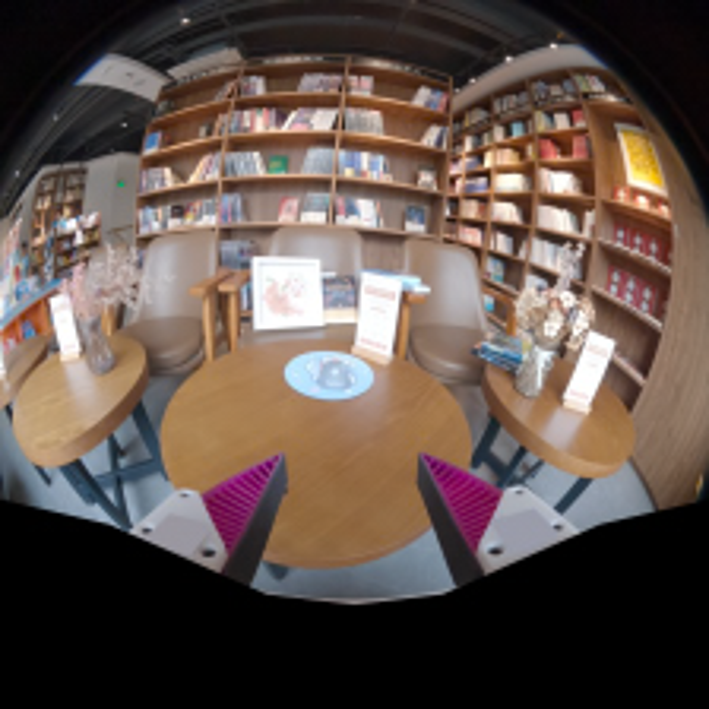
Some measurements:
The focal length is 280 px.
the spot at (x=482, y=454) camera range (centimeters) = 97.1
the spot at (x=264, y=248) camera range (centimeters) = 210.8
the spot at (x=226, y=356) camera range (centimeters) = 64.7
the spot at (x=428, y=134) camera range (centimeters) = 162.9
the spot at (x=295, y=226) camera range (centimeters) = 118.3
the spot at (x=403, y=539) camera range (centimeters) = 29.8
